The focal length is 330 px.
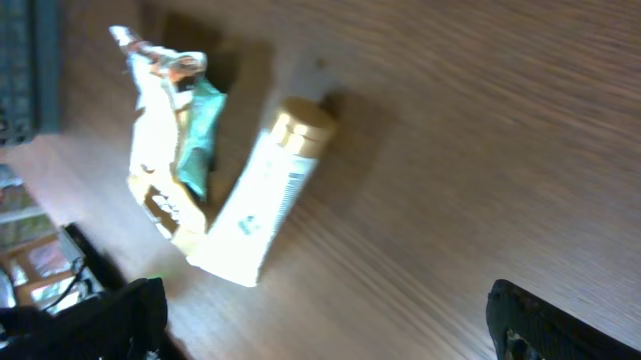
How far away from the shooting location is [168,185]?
35.5cm

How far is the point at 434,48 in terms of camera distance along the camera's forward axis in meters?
0.214

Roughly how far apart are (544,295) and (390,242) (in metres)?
0.104

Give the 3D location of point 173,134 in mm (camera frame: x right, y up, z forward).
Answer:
(-140, 44, 316)

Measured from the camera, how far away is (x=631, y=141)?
170mm

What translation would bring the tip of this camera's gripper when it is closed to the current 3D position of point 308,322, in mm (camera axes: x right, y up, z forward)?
(-8, -108, 227)

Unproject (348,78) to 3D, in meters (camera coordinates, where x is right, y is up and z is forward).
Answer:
(0.023, 0.078, 0.252)

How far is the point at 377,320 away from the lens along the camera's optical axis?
27.7 centimetres

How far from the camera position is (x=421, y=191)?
236 millimetres

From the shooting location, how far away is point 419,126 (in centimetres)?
22.9

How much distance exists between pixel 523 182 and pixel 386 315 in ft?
0.494

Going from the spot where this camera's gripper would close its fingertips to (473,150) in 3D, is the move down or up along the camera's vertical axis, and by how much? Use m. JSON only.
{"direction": "up", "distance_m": 0.054}

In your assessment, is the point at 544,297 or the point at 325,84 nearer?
the point at 544,297

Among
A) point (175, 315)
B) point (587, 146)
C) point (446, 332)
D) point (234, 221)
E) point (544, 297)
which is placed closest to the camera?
point (587, 146)

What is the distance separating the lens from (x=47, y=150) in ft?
2.052

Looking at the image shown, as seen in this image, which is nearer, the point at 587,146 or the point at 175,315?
the point at 587,146

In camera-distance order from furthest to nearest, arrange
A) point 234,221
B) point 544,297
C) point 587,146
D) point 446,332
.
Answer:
1. point 234,221
2. point 446,332
3. point 544,297
4. point 587,146

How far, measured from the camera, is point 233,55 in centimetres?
31.3

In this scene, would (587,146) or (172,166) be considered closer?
(587,146)

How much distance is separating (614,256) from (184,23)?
407mm

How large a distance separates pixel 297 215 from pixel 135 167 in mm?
245

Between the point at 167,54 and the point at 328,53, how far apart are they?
0.519ft

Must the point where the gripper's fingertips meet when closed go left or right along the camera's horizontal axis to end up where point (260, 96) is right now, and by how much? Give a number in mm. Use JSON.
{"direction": "left", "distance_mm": 53}

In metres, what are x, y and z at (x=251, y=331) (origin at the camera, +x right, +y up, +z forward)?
(-0.076, -0.177, 0.375)

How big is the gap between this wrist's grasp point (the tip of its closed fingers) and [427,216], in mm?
163

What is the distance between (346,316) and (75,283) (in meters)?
0.519

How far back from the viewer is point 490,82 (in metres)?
0.200
